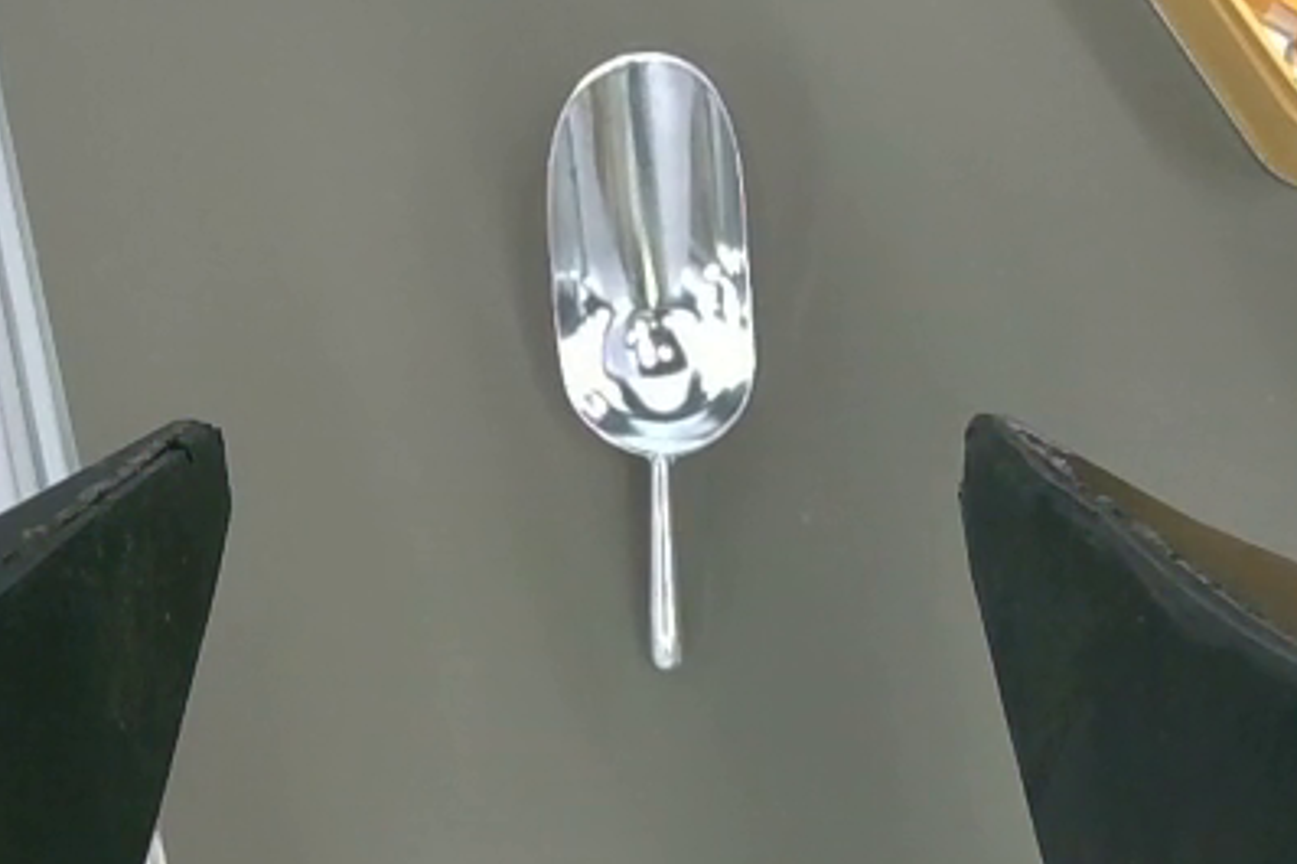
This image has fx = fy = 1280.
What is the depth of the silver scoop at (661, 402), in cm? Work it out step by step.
Actual span ≈ 17.8 cm
Endpoints: (632, 53), (681, 638)
Apparent span = √((681 − 632)² + (638 − 53)²) = 587 px
Distance = focal length × actual span ÷ apparent span = 1280 × 17.8 ÷ 587 = 38.8 cm
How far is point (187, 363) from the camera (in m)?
0.468
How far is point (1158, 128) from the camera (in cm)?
37.5
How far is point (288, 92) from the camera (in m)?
0.475
